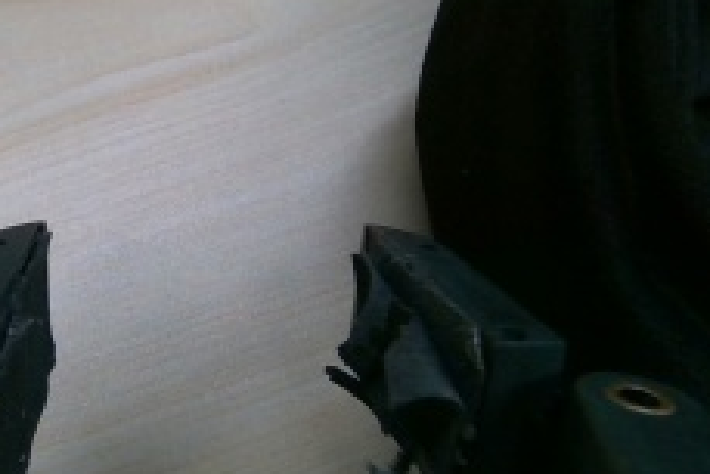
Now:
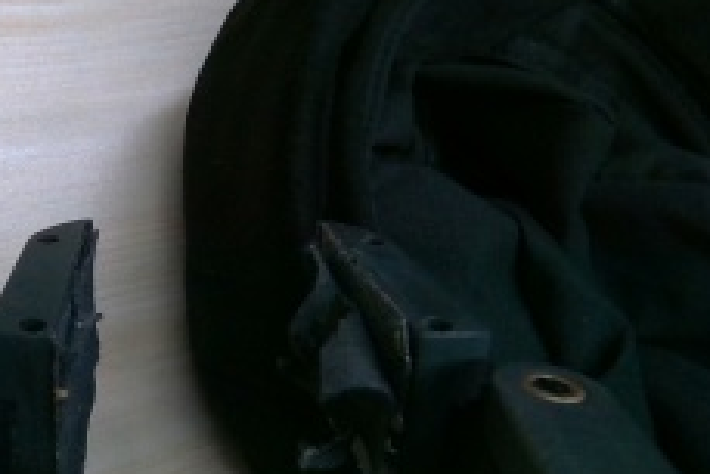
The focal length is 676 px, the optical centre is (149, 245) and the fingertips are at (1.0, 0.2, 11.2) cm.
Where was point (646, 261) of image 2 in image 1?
out of view
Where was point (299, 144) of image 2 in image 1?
[577, 129]
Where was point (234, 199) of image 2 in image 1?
[497, 213]
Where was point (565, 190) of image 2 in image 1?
out of view
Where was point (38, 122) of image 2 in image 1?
[246, 167]
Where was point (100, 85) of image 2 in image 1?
[307, 111]
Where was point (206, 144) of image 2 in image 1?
[446, 151]
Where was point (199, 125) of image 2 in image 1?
[434, 130]
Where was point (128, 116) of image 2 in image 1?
[346, 138]
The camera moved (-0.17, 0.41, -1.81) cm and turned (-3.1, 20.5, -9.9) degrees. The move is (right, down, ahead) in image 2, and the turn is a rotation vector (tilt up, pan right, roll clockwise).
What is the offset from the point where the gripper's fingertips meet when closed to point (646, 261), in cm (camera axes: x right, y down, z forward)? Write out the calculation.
Match in image 1: out of view, so can't triangulate
Estimated depth ≈ 18.1 cm
Right of the camera ≈ 13.5 cm
Down from the camera ≈ 0.4 cm
Offset = (right, down, depth) − fingertips = (13.5, 0.4, 18.1) − (1.0, 0.2, 11.2) = (12.5, 0.2, 6.9) cm
Between the fingers? no
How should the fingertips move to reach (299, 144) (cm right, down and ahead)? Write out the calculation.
Match in image 1: (577, 129)
Lens distortion: small, but there's too little parallax to triangulate reliably
Estimated depth ≈ 13.5 cm
Right of the camera = (x − centre x) × depth / focal length = (299 − 149) × 13.5 / 676 = 3.0 cm
Down from the camera = (y − centre y) × depth / focal length = (144 − 245) × 13.5 / 676 = -2.0 cm
Offset = (right, down, depth) − fingertips = (3.0, -2.0, 13.5) − (1.0, 0.2, 11.2) = (2.0, -2.2, 2.3) cm
Between the fingers? no
